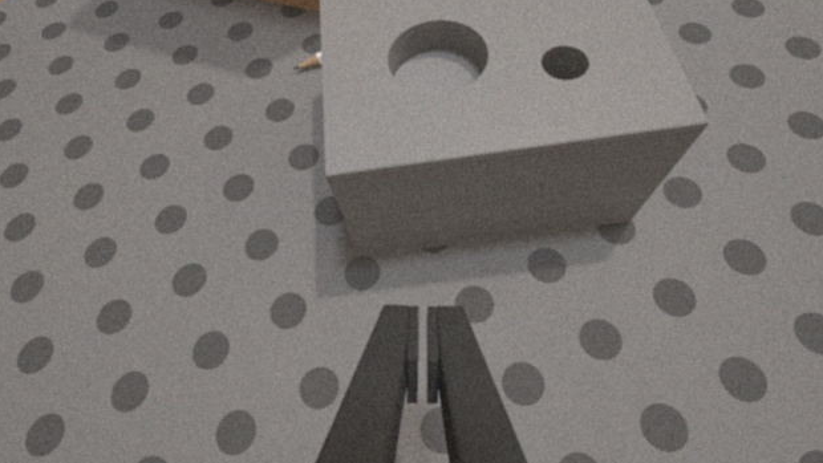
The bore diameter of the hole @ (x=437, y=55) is 3.9cm.
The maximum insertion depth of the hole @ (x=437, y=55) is 1.6cm.
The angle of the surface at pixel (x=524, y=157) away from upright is 0 degrees.
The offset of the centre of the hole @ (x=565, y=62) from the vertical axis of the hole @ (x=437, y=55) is 4.8cm.
